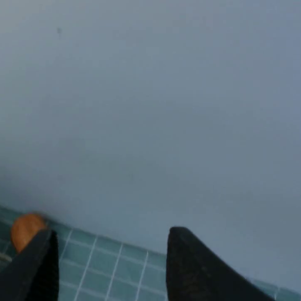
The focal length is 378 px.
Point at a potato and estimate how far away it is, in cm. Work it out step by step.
Position in the image: (25, 227)
Endpoints: (12, 241), (40, 215)
Span in pixels = √((40 - 12)² + (241 - 215)²) = 38 px
Physical span ≈ 6.4 cm
Distance = focal length × physical span / span in pixels = 378 × 6.4 / 38 = 63.7 cm
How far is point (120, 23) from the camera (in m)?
0.381
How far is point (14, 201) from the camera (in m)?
0.693
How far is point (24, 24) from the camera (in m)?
0.411
